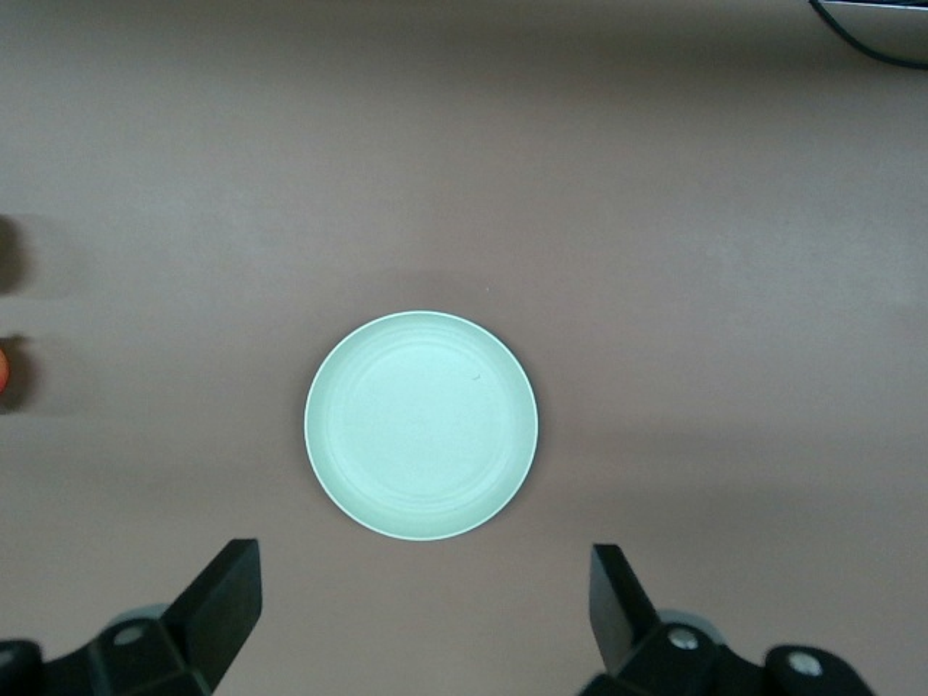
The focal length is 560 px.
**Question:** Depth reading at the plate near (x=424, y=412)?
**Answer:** 561 millimetres

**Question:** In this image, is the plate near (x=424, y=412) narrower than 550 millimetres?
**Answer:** Yes

